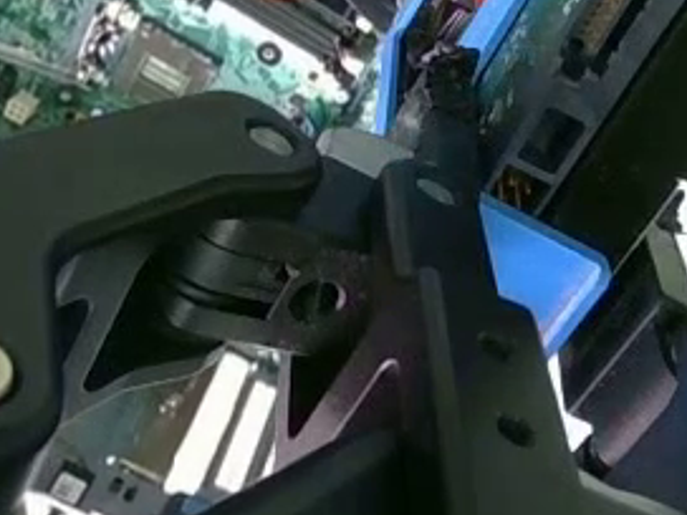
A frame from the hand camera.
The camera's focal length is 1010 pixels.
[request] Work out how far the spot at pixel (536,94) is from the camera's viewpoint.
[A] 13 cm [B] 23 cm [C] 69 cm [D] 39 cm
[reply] [A]
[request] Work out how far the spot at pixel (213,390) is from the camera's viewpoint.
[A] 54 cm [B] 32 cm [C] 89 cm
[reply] [A]
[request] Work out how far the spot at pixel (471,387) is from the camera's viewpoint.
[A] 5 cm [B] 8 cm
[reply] [B]
